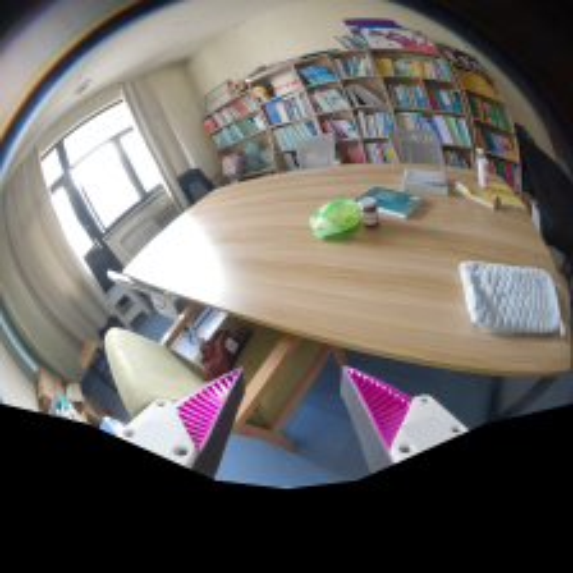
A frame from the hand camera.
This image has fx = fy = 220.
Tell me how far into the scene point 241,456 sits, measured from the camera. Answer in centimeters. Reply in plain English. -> Maybe 87.4 centimeters.
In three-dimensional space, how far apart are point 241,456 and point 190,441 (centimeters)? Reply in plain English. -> The distance is about 115.8 centimeters.
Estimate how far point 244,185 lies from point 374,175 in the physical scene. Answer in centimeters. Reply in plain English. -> About 107.9 centimeters.
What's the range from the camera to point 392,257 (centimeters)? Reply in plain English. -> Maybe 53.9 centimeters.
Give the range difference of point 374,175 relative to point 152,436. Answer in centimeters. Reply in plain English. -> I'd say 93.3 centimeters.
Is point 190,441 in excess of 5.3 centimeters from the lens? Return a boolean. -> True
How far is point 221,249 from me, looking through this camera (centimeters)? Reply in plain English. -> The depth is 90.9 centimeters.
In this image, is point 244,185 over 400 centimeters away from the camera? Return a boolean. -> False
